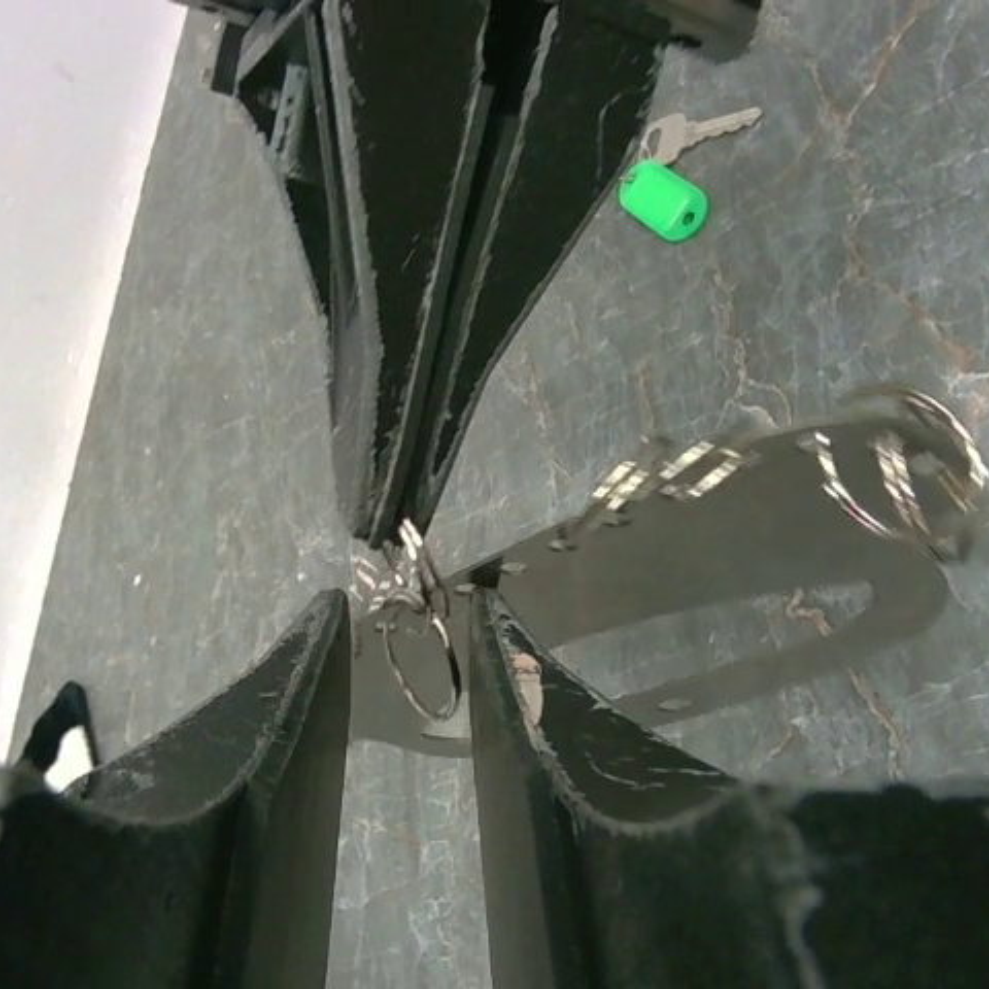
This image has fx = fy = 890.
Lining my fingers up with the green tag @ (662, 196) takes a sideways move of 10.2 centimeters right.
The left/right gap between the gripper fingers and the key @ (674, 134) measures 11.0 centimeters right.
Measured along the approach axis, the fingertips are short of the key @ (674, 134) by 26.8 centimeters.
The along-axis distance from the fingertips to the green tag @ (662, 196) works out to 23.9 centimeters.
